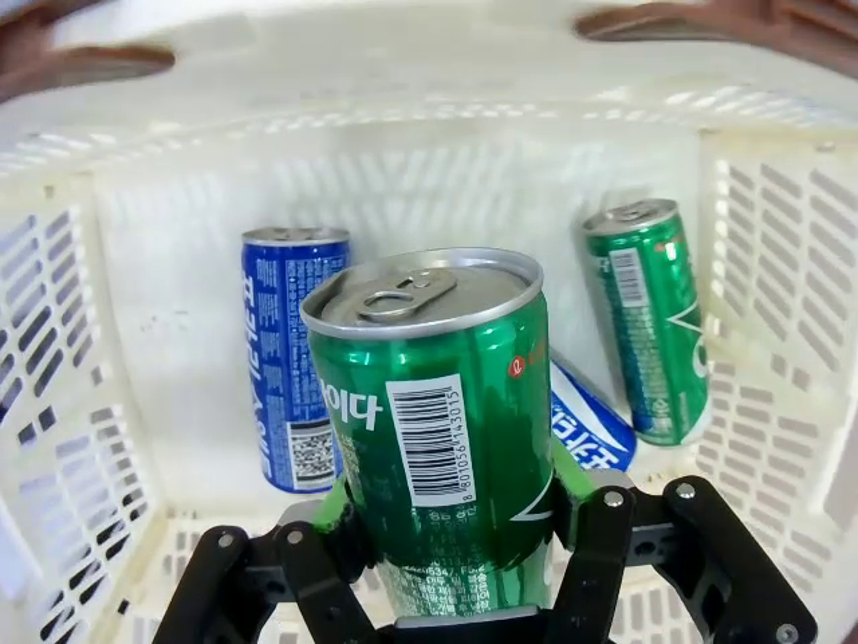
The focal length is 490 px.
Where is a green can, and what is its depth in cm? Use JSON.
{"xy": [431, 341], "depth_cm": 9.2}
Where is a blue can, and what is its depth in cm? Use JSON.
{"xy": [287, 262], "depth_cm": 20.8}
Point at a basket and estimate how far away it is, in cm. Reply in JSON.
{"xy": [409, 124], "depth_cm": 23.2}
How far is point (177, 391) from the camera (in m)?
0.271
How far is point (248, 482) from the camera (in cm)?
29.4
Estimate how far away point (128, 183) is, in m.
0.230
